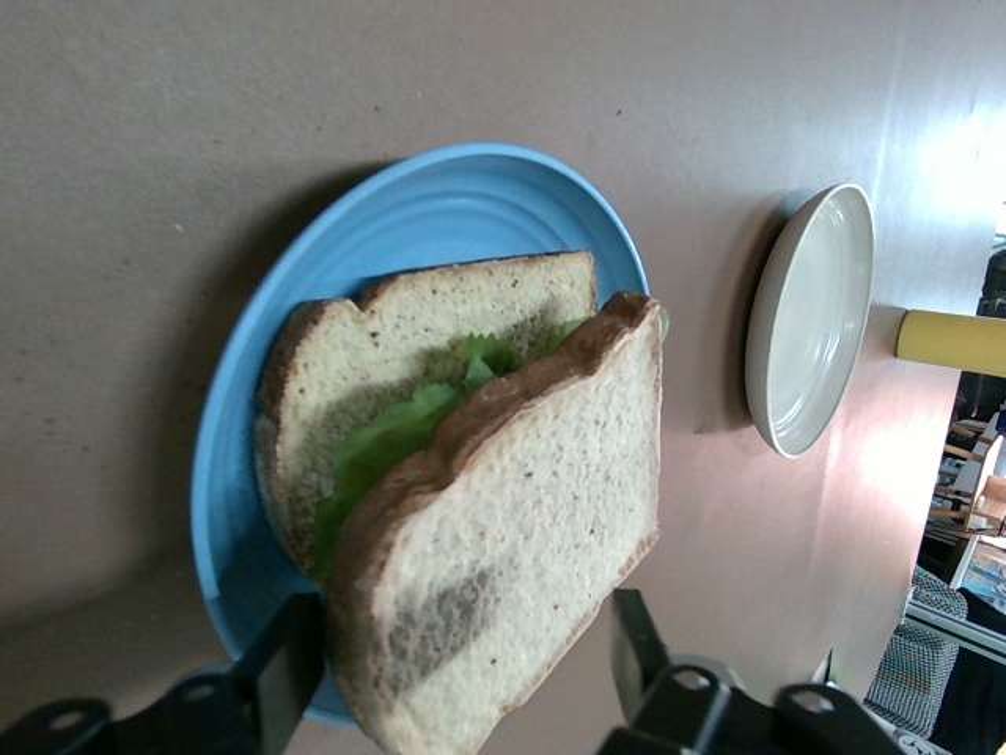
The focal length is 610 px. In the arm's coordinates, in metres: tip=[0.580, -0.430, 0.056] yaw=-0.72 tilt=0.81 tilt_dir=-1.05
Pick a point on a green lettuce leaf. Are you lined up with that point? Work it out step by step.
Green lettuce leaf: at (395, 449)
Spot straight below the gripper: (469, 614)
Gap right in the picture ≈ 0.000 m
Gap up in the picture ≈ 0.040 m
Picture right, in the arm's axes = (cos(yaw), sin(yaw)) = (cos(-0.72), sin(-0.72)) = (0.752, -0.659)
Picture up, in the arm's axes = (-sin(yaw), cos(yaw)) = (0.659, 0.752)
Move = gap right · picture right + gap up · picture up = 0.000 · (0.752, -0.659) + 0.040 · (0.659, 0.752) = (0.026, 0.030) m
Target = tip + move = (0.580, -0.430) + (0.026, 0.030) = (0.606, -0.400) m
Distance to move = √(0.026² + 0.030²) = 0.040 m
Lined up (within 0.02 m)? 0.040 ≥ 0.02, so no
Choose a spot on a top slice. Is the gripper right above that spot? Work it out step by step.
Top slice: at (503, 551)
Spot straight below the gripper: (469, 614)
Gap right in the picture ≈ 0.013 m
Gap up in the picture ≈ 0.014 m
Picture right, in the arm's axes = (cos(yaw), sin(yaw)) = (cos(-0.72), sin(-0.72)) = (0.752, -0.659)
Picture up, in the arm's axes = (-sin(yaw), cos(yaw)) = (0.659, 0.752)
Move = gap right · picture right + gap up · picture up = 0.013 · (0.752, -0.659) + 0.014 · (0.659, 0.752) = (0.019, 0.002) m
Target = tip + move = (0.580, -0.430) + (0.019, 0.002) = (0.599, -0.428) m
Distance to move = √(0.019² + 0.002²) = 0.019 m
Lined up (within 0.02 m)? 0.019 < 0.02, so yes
